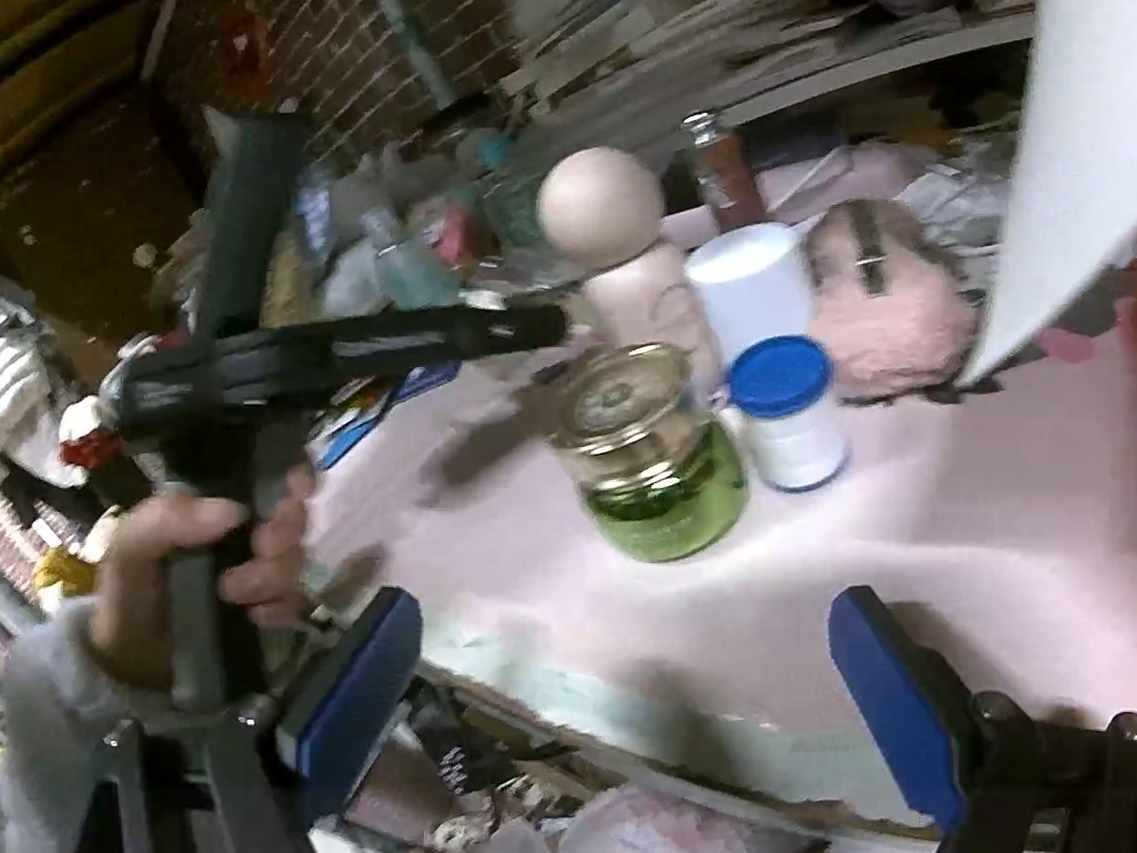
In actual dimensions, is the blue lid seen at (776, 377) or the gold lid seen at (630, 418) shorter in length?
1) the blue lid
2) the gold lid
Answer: 1)
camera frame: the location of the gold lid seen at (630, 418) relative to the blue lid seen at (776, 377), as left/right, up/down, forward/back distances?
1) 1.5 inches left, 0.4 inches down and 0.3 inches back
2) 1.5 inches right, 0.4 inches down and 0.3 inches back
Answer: 1)
